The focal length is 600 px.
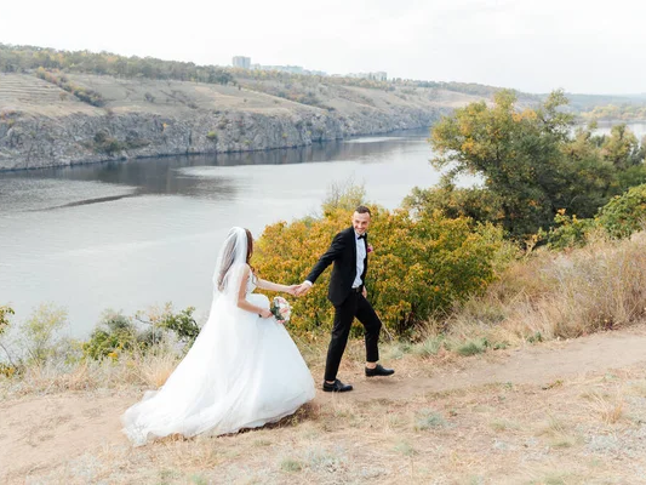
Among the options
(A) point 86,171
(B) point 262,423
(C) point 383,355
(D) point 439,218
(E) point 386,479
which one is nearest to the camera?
(E) point 386,479

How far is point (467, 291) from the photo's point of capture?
34.4 feet

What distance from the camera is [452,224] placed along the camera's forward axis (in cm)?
1118

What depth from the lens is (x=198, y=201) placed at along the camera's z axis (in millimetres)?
54064

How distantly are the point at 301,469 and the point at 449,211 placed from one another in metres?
23.5

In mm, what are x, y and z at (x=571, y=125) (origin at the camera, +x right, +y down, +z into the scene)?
(12967, -6101, 31027)

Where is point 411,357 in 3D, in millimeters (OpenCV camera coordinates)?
(1039, 1344, 7018)

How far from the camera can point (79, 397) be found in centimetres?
614

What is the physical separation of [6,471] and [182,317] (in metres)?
13.0

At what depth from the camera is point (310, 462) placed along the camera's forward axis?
414 cm

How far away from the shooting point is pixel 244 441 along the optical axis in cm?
475

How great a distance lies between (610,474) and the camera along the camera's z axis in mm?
3652

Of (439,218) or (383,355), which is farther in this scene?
(439,218)

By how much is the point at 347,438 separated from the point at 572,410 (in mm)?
1854

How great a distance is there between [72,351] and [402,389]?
13.8 metres

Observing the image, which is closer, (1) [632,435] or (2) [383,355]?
(1) [632,435]

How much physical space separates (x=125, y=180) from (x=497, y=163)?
2086 inches

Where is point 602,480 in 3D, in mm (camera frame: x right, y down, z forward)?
(1680, 1429, 3564)

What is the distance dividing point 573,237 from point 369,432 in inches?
486

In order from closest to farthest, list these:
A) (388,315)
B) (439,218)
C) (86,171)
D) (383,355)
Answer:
1. (383,355)
2. (388,315)
3. (439,218)
4. (86,171)

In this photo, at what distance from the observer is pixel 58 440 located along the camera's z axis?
16.8 feet

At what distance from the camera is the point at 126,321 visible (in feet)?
67.6

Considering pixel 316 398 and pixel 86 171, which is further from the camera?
pixel 86 171
